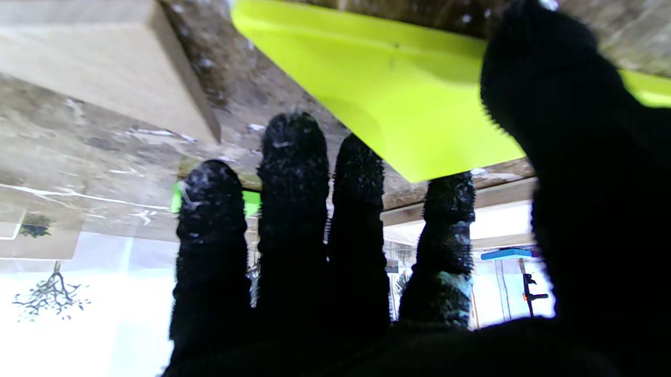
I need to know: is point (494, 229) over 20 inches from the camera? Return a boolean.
False
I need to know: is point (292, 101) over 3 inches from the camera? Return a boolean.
True
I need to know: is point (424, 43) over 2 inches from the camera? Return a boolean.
True
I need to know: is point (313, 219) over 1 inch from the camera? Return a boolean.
True
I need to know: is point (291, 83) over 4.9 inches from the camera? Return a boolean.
False
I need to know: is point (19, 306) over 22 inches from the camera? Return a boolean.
False
